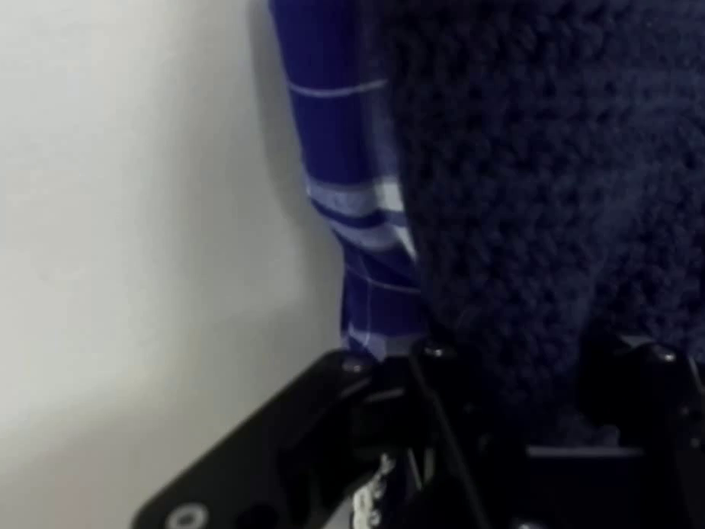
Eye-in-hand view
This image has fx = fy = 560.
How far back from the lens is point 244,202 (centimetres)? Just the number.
16.5

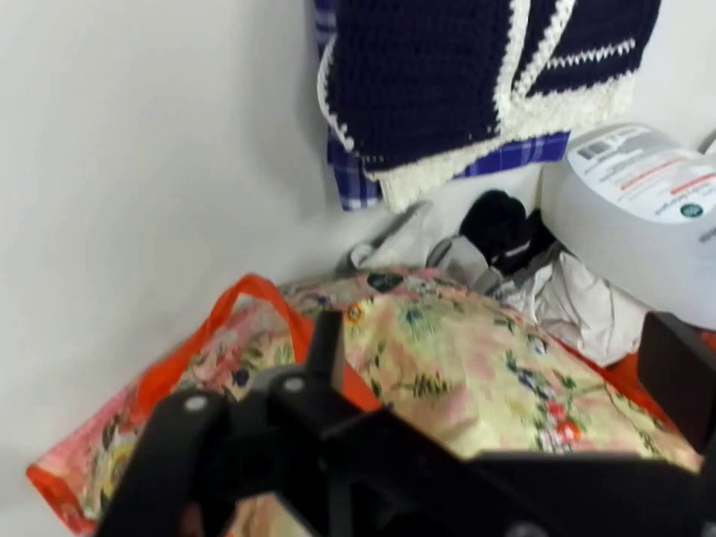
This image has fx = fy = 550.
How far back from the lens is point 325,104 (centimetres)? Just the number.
37.5

